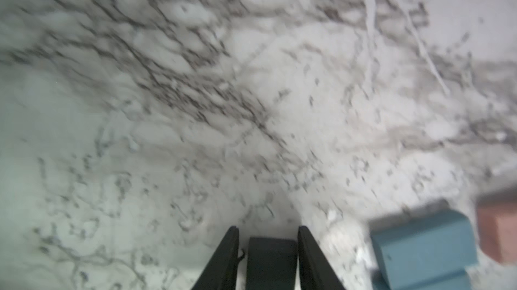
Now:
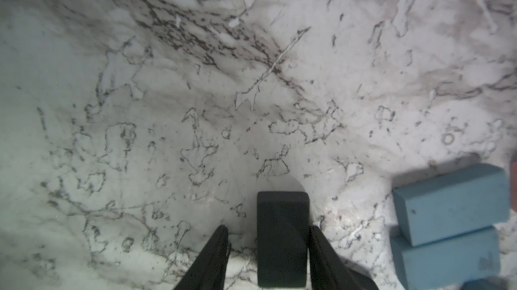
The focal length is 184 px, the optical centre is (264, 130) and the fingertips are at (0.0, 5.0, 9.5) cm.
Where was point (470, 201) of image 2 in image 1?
[441, 248]
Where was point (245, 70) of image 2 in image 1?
[233, 126]
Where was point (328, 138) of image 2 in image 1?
[309, 186]
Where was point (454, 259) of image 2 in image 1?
out of view
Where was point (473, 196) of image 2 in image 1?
[443, 243]
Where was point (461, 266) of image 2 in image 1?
out of view
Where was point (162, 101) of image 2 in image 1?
[156, 152]
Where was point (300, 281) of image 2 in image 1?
out of view
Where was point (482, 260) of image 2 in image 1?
out of view
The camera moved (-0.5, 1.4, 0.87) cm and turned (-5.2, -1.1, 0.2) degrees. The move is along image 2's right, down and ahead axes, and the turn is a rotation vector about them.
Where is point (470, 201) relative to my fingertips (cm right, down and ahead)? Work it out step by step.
In image 1: (441, 248)
Lens distortion: small
Without the rotation = (441, 248) rotated by (5.2, 1.1, -0.2) degrees = (439, 227)
Disparity in x = 439 − 470 = -31 px
Pixels from centre = 439 − 264 = 175 px
Depth = (focal length × move right − pixels from centre × move ahead) / disparity = (184 × (-0.5) − 175 × 0.87) / (-31) = (-92 − 152.25) / (-31) = -244.25 / (-31) = 7.9 cm
Right of the camera ≈ 8.8 cm
Down from the camera ≈ 2.8 cm
From the fingertips = (right, down, depth) − fingertips = (8.8, 2.8, 7.9) − (0.0, 5.0, 9.5) = (8.8, -2.2, -1.6) cm
If I closed now, would that point be between the fingertips? no
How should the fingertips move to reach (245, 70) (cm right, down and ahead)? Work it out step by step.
In image 1: (233, 126)
Lens distortion: small
Without the rotation = (233, 126) rotated by (5.2, 1.1, -0.2) degrees = (236, 109)
Disparity in y = 109 − 70 = 39 px
Pixels from centre = 109 − 130 = -21 px
Depth = (focal length × move down − pixels from centre × move ahead) / disparity = (184 × 1.4 − (-21) × 0.87) / 39 = (257.6 − (-18.27)) / 39 = 275.87 / 39 = 7.1 cm
Right of the camera = (x − centre x) × depth / focal length = (245 − 264) × 7.1 / 184 = -0.7 cm
Down from the camera = (y − centre y) × depth / focal length = (70 − 130) × 7.1 / 184 = -2.3 cm
From the fingertips = (right, down, depth) − fingertips = (-0.7, -2.3, 7.1) − (0.0, 5.0, 9.5) = (-0.7, -7.3, -2.4) cm
If I closed now, would that point be between the fingertips? no
